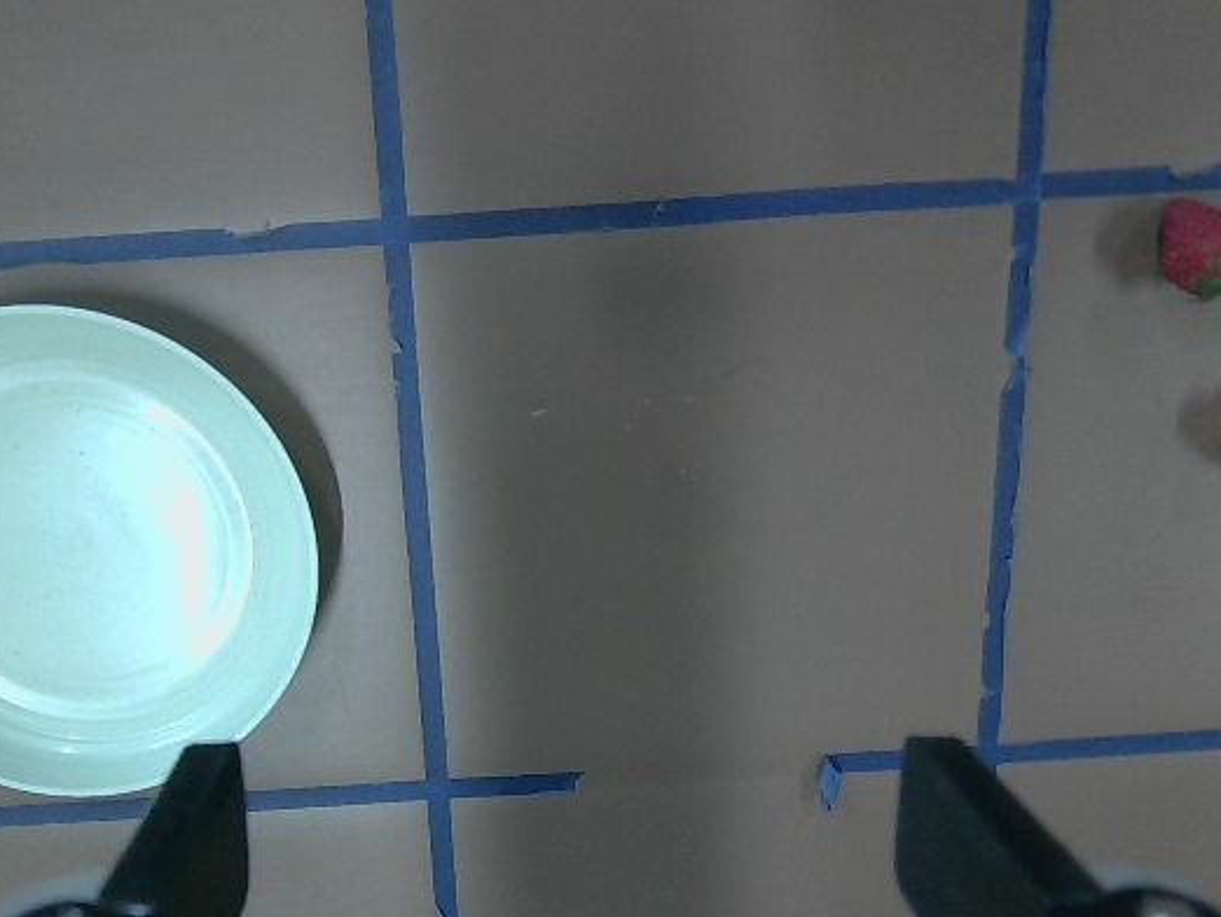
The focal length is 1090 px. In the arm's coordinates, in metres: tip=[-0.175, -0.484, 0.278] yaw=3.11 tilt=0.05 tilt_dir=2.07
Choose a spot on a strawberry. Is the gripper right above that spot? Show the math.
Strawberry: pixel (1177, 235)
Spot straight below the gripper: (515, 421)
Error right in the picture ≈ 0.244 m
Error up in the picture ≈ 0.069 m
Picture right, in the arm's axes = (cos(yaw), sin(yaw)) = (cos(3.11), sin(3.11)) = (-1.000, 0.032)
Picture up, in the arm's axes = (-sin(yaw), cos(yaw)) = (-0.032, -1.000)
Move = error right × picture right + error up × picture up = 0.244 × (-1.000, 0.032) + 0.069 × (-0.032, -1.000) = (-0.246, -0.061) m
New position = tip + move = (-0.175, -0.484) + (-0.246, -0.061) = (-0.421, -0.545) m
Length of the move = √((-0.246)² + (-0.061)²) = 0.253 m
Lined up (within 0.02 m)? 0.253 ≥ 0.02, so no
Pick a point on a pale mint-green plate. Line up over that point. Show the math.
Pale mint-green plate: pixel (59, 541)
Spot straight below the gripper: (515, 421)
Error right in the picture ≈ -0.184 m
Error up in the picture ≈ -0.044 m
Picture right, in the arm's axes = (cos(yaw), sin(yaw)) = (cos(3.11), sin(3.11)) = (-1.000, 0.032)
Picture up, in the arm's axes = (-sin(yaw), cos(yaw)) = (-0.032, -1.000)
Move = error right × picture right + error up × picture up = -0.184 × (-1.000, 0.032) + (-0.044) × (-0.032, -1.000) = (0.185, 0.038) m
New position = tip + move = (-0.175, -0.484) + (0.185, 0.038) = (0.010, -0.446) m
Length of the move = √(0.185² + 0.038²) = 0.189 m
Lined up to begin with (within 0.02 m)? 0.189 ≥ 0.02, so no
